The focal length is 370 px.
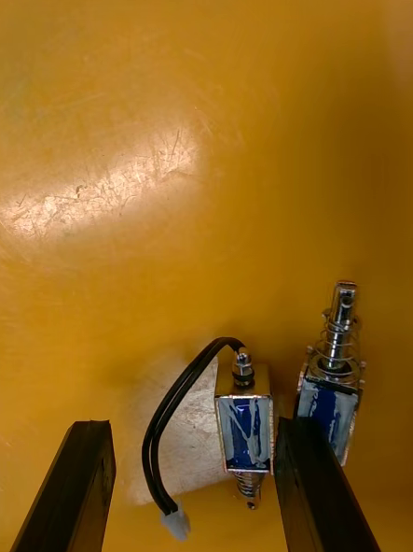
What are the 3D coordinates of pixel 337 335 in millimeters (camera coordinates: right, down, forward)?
(35, 16, 98)

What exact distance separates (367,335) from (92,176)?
0.295ft

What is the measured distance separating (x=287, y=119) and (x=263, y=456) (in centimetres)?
9.2

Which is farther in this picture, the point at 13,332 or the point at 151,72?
the point at 13,332

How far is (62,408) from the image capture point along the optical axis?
0.119 m

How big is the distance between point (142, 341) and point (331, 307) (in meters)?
0.055

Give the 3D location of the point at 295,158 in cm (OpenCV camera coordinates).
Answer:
(2.3, -3.0, 9.4)

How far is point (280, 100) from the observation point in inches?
3.54

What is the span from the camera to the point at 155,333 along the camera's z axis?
0.110 m

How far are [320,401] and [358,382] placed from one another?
0.011 m

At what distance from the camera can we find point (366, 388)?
0.371 ft

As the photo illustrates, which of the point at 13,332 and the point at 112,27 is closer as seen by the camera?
the point at 112,27

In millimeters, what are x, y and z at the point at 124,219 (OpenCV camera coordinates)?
(-23, -16, 100)

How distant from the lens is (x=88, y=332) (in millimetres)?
111

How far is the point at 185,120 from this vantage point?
9.2 centimetres

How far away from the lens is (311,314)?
0.107 meters

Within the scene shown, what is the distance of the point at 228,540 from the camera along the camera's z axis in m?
0.133

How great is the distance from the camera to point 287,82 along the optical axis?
0.291 feet
